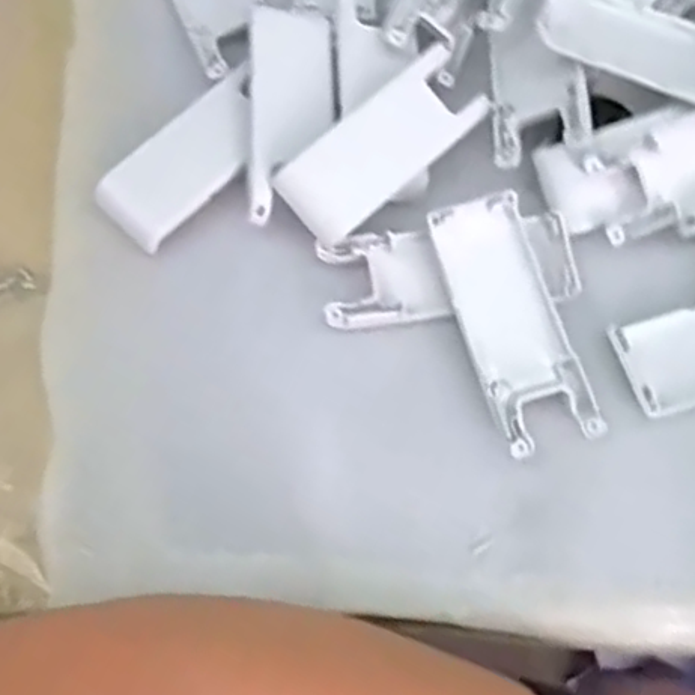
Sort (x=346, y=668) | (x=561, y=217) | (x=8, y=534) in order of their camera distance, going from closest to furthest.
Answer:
(x=346, y=668), (x=8, y=534), (x=561, y=217)

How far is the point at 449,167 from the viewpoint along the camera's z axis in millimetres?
397

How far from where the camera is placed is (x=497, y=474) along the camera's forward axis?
1.201ft

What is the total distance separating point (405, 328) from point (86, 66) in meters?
0.191

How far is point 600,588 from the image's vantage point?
360 millimetres

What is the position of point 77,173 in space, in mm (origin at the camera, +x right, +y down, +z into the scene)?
(-122, -78, 391)

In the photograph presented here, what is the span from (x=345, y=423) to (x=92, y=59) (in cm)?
20.6

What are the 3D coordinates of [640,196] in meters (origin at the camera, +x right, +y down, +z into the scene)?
(0.121, -0.063, 0.383)

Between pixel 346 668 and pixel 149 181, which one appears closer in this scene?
pixel 346 668

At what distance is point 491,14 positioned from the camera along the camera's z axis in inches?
15.44

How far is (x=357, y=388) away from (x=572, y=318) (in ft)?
0.306

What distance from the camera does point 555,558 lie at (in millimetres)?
361

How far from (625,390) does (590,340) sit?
2.4 cm

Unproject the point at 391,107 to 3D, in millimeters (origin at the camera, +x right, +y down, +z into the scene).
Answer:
(19, -104, 386)

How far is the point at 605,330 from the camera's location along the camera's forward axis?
37.7 cm

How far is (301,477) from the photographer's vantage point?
367 millimetres

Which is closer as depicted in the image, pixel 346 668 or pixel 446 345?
pixel 346 668

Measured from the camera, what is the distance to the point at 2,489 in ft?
1.166

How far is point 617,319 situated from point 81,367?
22.3 centimetres

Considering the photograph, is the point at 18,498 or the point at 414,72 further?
the point at 414,72

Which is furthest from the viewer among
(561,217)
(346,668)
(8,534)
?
(561,217)

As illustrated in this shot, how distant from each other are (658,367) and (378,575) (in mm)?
140

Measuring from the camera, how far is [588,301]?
0.381 metres
